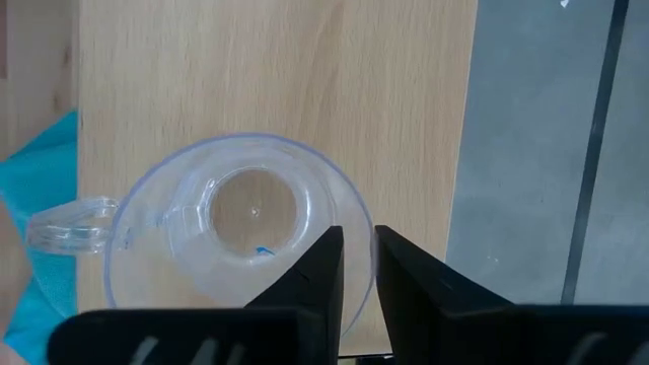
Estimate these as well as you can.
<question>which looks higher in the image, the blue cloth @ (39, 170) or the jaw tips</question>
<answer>the blue cloth @ (39, 170)</answer>
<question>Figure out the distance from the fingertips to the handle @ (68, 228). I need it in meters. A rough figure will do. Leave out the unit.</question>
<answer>0.13</answer>
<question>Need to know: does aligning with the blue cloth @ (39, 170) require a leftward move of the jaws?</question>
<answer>yes</answer>
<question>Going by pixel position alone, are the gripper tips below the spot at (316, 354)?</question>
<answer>no</answer>
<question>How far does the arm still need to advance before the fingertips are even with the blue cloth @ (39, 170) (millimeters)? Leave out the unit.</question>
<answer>146</answer>
